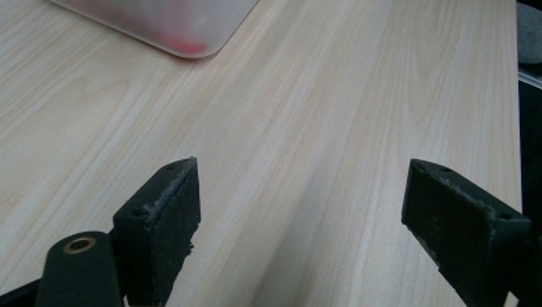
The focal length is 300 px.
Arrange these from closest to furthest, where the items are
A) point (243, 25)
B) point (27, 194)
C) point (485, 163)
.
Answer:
point (27, 194), point (485, 163), point (243, 25)

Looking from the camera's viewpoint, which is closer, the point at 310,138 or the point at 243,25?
the point at 310,138

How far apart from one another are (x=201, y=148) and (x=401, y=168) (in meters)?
0.112

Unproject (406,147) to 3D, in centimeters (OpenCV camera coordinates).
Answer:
(8.0, -0.4, 17.8)

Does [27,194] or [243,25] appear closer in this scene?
[27,194]

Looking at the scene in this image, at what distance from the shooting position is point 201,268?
13.3 centimetres

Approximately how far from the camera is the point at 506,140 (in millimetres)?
190

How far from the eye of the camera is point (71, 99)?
166 millimetres

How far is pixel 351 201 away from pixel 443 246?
0.087m

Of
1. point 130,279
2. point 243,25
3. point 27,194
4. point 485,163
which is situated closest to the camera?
point 130,279

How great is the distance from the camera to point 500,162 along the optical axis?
181 millimetres

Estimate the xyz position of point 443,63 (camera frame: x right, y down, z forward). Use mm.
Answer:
(126, -65, 218)

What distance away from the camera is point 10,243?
0.423ft

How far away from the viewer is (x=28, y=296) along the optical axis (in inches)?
2.41

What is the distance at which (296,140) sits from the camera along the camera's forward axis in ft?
0.561

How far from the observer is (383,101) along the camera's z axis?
193 millimetres

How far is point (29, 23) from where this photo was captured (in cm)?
18.7

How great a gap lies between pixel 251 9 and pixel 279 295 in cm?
18.5

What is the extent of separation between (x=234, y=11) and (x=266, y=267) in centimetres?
14.5

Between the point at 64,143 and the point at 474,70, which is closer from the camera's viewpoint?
the point at 64,143

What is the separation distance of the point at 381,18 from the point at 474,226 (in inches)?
8.45

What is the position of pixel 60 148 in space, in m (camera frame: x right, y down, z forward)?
(-0.105, -0.002, 0.152)

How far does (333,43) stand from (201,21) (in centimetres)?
9.8
